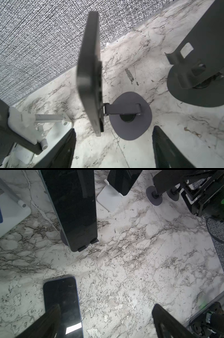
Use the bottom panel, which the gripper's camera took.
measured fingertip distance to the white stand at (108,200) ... 30.7 cm
